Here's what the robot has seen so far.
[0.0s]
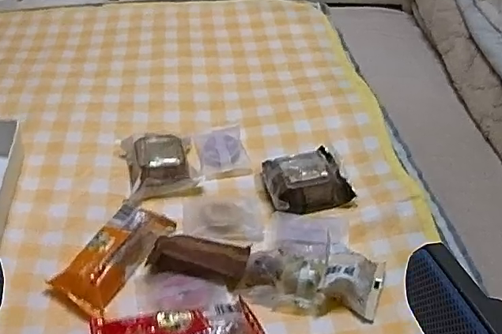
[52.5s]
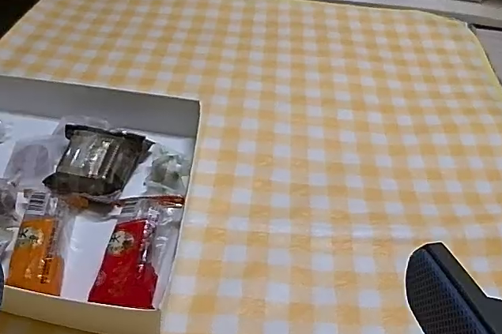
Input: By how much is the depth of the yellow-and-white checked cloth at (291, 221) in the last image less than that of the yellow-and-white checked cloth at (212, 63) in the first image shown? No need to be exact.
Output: 25 cm
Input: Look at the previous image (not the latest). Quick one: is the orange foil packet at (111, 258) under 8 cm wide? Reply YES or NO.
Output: YES
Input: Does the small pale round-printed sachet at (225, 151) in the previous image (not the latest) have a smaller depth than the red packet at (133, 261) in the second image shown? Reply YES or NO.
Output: NO
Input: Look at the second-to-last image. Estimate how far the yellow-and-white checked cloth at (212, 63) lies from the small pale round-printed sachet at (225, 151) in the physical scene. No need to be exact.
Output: 19 cm
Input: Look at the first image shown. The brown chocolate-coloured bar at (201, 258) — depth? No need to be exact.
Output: 41 cm
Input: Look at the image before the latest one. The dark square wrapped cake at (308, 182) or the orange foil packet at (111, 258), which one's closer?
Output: The orange foil packet
